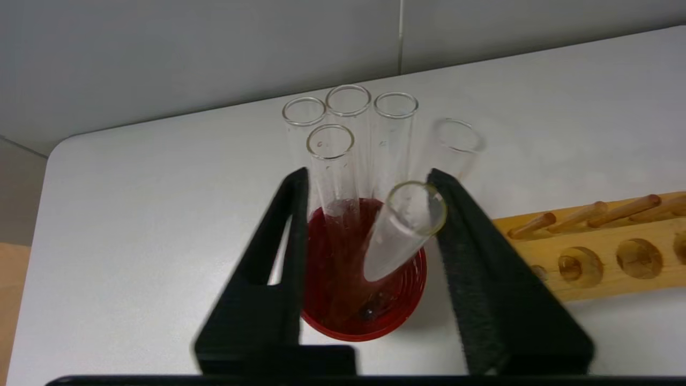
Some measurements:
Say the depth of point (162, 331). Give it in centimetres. 29.4
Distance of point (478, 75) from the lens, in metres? 0.335
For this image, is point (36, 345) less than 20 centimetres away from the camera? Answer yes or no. No
